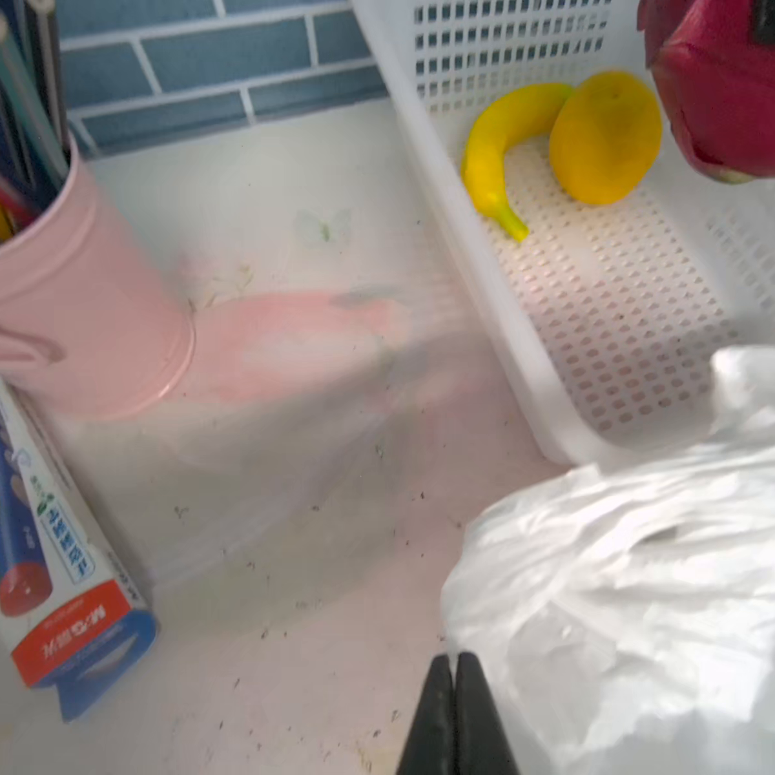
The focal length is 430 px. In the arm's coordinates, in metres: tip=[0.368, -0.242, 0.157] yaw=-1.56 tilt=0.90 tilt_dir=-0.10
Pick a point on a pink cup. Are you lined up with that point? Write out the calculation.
Pink cup: at (68, 295)
Spot straight below the gripper: (408, 651)
Offset right in the image ≈ -0.155 m
Offset up in the image ≈ 0.134 m
Image right, in the arm's axes = (cos(yaw), sin(yaw)) = (cos(-1.56), sin(-1.56)) = (0.011, -1.000)
Image up, in the arm's axes = (-sin(yaw), cos(yaw)) = (1.000, 0.011)
Move = offset right * image right + offset up * image up = -0.155 * (0.011, -1.000) + 0.134 * (1.000, 0.011) = (0.132, 0.156) m
New position = tip + move = (0.368, -0.242) + (0.132, 0.156) = (0.500, -0.086) m
Length of the move = sqrt(0.132^2 + 0.156^2) = 0.204 m
Lined up (within 0.02 m)? 0.204 >= 0.02, so no
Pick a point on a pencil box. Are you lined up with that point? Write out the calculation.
Pencil box: at (30, 537)
Spot straight below the gripper: (408, 651)
Offset right in the image ≈ -0.189 m
Offset up in the image ≈ 0.050 m
Image right, in the arm's axes = (cos(yaw), sin(yaw)) = (cos(-1.56), sin(-1.56)) = (0.011, -1.000)
Image up, in the arm's axes = (-sin(yaw), cos(yaw)) = (1.000, 0.011)
Move = offset right * image right + offset up * image up = -0.189 * (0.011, -1.000) + 0.050 * (1.000, 0.011) = (0.048, 0.190) m
New position = tip + move = (0.368, -0.242) + (0.048, 0.190) = (0.416, -0.052) m
Length of the move = sqrt(0.048^2 + 0.190^2) = 0.196 m
Lined up (within 0.02 m)? 0.196 >= 0.02, so no
